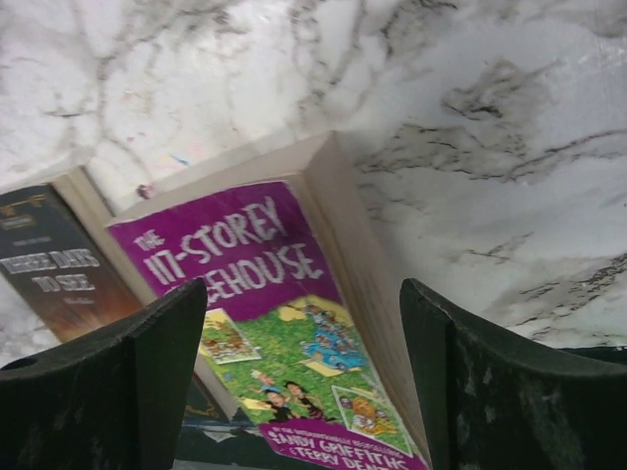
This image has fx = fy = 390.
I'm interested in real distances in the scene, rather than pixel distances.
Going straight from the spot at (70, 135) to the spot at (45, 133) covers 1.8 cm.
From the viewpoint of this photo, the spot at (144, 182) is 20.7 cm away.
The 3D distance between the spot at (109, 277) and the spot at (144, 182) comes to 7.3 cm.
